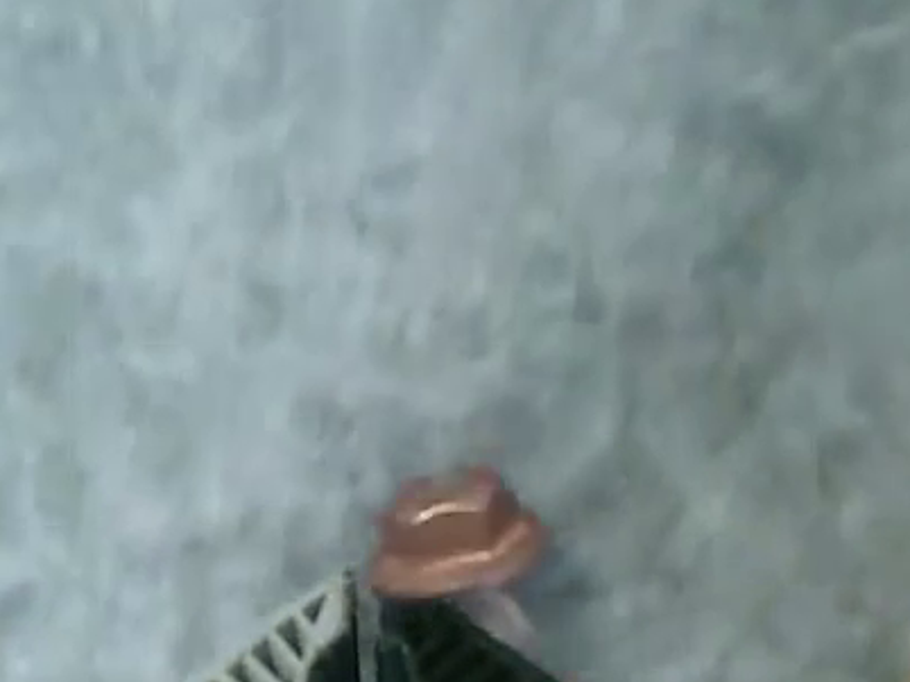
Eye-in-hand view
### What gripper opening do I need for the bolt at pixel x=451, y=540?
1.8cm

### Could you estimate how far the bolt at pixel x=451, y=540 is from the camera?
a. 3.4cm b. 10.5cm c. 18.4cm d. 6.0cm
b.

